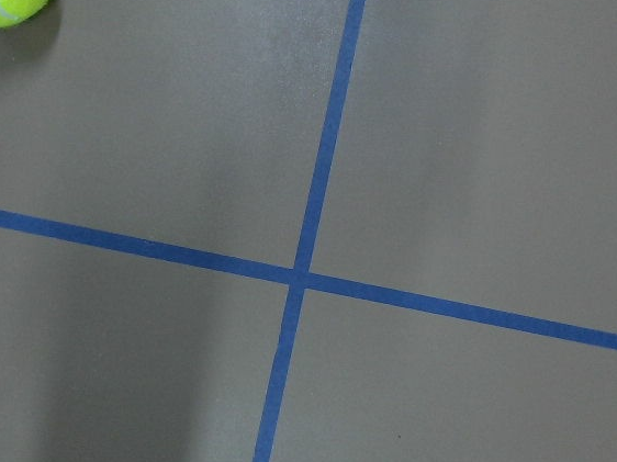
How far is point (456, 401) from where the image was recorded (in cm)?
32.4

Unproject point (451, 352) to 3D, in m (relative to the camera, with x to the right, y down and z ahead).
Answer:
(0.092, 0.078, 0.324)

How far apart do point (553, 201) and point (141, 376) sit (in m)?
0.29

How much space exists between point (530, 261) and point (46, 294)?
30.5 centimetres

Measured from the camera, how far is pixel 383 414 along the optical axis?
32.0cm

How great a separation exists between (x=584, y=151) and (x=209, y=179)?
249mm

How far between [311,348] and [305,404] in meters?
0.04

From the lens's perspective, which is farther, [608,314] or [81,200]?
[608,314]

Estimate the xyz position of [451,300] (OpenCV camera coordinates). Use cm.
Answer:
(9.2, 4.5, 32.6)

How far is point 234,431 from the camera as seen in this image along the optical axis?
0.31 m

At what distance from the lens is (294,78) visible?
323 millimetres

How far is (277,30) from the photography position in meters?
0.32

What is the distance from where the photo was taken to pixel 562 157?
1.103 feet

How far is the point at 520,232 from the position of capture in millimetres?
332

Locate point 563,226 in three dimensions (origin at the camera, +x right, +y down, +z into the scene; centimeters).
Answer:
(16.9, -0.3, 33.4)

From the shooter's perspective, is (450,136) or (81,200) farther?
(450,136)

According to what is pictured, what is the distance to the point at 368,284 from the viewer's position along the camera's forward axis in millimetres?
322

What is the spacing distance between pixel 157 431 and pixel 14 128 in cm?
20.3

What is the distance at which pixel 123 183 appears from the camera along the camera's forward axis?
31.2 cm

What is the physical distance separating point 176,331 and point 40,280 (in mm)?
87
